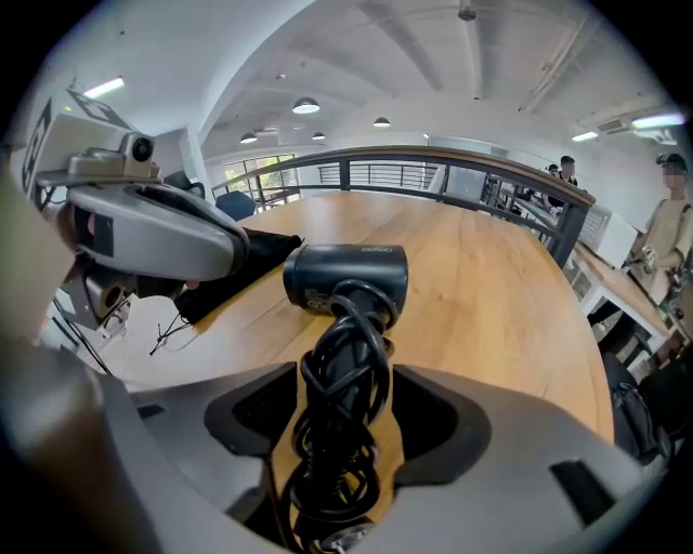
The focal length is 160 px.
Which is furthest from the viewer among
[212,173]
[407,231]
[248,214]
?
[212,173]

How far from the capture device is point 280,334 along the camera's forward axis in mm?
160

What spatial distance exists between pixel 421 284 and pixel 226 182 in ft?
9.884

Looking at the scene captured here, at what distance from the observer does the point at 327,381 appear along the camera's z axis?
95 millimetres

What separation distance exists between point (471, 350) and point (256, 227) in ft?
1.851

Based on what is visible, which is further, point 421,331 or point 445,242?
point 445,242

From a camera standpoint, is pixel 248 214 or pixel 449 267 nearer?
pixel 449 267

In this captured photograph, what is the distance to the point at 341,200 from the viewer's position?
0.634m

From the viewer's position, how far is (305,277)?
137 millimetres

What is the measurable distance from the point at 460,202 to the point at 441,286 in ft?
2.305

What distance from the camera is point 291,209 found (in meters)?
0.580

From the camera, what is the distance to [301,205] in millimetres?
630

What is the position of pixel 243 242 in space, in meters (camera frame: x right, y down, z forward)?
(-0.056, -0.022, 0.078)

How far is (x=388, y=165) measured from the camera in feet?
16.011

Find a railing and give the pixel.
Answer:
(433,167)

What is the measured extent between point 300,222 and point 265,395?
44.8cm

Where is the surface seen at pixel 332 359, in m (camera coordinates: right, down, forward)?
(-0.009, 0.050, 0.101)

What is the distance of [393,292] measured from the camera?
0.427 ft

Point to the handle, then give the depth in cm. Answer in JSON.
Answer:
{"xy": [344, 357], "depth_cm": 10.0}
